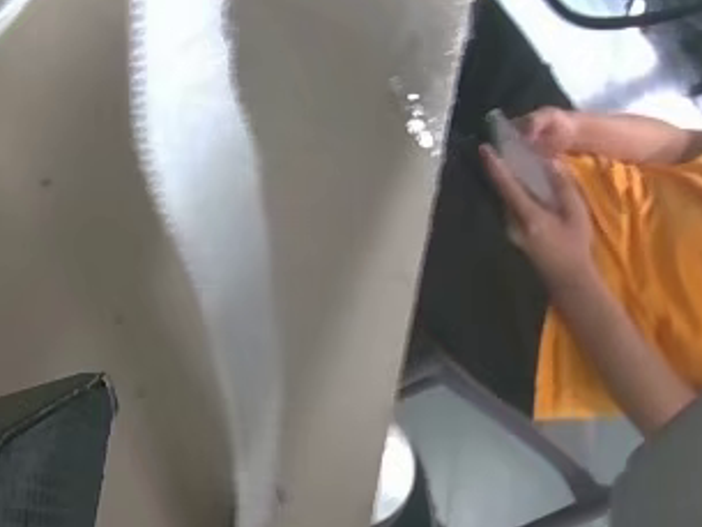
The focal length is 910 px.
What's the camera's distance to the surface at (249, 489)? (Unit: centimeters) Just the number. 15.2
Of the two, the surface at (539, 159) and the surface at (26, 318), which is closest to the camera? surface at (26, 318)
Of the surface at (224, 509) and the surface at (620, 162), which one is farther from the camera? surface at (620, 162)
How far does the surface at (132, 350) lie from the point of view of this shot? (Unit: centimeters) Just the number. 15.4
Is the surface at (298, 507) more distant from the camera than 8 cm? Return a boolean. True
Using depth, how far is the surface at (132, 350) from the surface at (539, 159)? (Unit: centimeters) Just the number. 82.3
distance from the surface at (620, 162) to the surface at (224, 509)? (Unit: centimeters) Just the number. 90.1
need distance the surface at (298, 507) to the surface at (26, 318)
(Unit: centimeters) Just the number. 5.9
